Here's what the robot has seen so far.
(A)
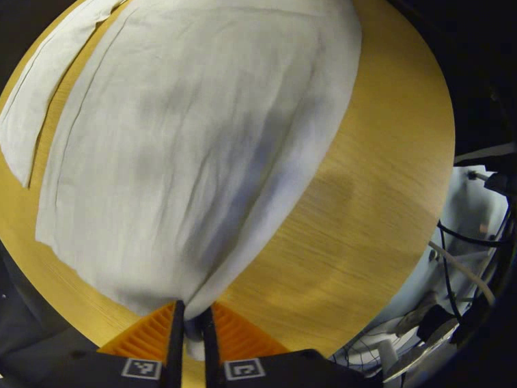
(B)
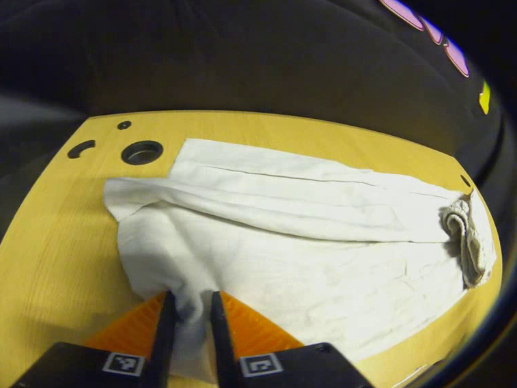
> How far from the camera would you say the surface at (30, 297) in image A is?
About 10.7 inches
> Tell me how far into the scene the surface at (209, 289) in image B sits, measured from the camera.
About 5.2 inches
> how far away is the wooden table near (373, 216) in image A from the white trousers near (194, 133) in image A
About 5.3 inches
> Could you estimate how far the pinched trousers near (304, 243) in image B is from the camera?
About 7.1 inches
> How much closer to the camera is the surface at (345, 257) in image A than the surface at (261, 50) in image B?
4.1 inches
